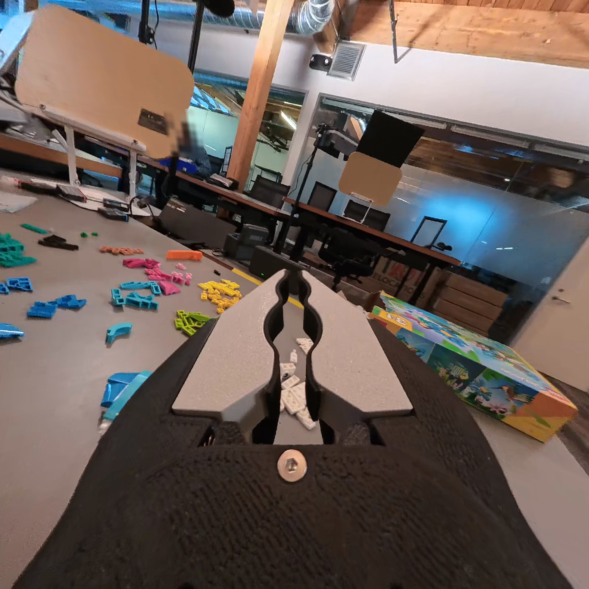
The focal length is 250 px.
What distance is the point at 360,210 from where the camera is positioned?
251.6 centimetres

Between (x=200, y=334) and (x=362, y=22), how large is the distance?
15.725 feet

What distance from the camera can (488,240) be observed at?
3.167 metres

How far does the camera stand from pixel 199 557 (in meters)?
0.039

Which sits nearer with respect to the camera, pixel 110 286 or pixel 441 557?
pixel 441 557

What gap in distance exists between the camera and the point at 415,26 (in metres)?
2.973

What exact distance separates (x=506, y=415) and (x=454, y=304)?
11.980 ft

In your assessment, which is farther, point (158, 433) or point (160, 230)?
point (160, 230)

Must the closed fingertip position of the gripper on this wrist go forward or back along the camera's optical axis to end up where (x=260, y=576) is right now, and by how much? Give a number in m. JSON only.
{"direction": "back", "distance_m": 0.116}

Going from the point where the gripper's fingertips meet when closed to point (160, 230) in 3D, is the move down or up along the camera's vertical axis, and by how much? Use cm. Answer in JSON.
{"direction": "up", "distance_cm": 17.0}

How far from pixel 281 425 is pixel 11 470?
0.153 metres

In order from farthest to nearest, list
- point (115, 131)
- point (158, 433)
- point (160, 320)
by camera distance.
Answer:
point (115, 131), point (160, 320), point (158, 433)

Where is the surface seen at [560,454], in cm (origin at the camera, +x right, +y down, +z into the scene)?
(32.7, 19.6, 30.3)

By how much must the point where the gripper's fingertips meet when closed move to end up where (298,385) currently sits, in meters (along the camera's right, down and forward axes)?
(0.004, 0.106, 0.096)

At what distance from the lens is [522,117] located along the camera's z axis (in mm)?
2792

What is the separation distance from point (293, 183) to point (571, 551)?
4377 millimetres

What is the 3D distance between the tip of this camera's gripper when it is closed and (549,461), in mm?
380

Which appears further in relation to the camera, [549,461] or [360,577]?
[549,461]

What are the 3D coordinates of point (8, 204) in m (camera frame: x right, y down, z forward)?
(-0.480, -0.151, 0.415)

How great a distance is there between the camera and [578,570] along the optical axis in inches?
6.89

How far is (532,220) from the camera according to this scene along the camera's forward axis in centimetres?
295.4

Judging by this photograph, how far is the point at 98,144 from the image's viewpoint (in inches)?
94.03

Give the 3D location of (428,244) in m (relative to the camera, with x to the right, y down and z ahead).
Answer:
(1.175, -0.434, 2.164)

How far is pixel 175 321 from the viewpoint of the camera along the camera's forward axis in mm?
276

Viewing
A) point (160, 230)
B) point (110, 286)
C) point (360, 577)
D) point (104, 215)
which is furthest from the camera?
point (160, 230)

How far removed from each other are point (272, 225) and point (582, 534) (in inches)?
101.42

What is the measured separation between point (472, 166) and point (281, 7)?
2765 millimetres
